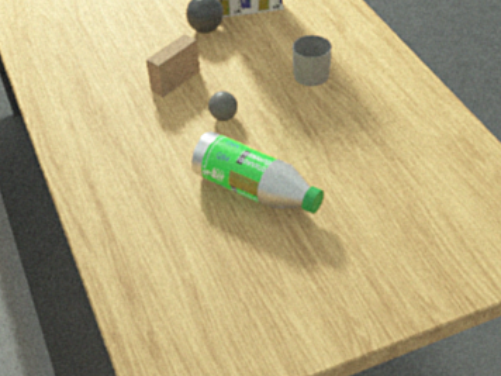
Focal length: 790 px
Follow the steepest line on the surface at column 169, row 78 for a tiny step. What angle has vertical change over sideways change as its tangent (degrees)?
90°.
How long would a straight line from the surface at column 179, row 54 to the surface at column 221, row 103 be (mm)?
110 millimeters.
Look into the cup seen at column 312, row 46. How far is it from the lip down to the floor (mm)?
42 millimeters.
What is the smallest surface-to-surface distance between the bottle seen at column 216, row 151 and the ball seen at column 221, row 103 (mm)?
58 millimeters.
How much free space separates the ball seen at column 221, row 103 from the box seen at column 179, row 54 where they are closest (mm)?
76 millimeters.
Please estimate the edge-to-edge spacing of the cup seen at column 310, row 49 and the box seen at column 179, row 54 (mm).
132 millimeters.
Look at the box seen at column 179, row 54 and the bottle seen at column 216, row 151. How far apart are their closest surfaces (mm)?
150 millimeters.
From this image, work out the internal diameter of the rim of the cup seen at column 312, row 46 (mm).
51 millimeters.
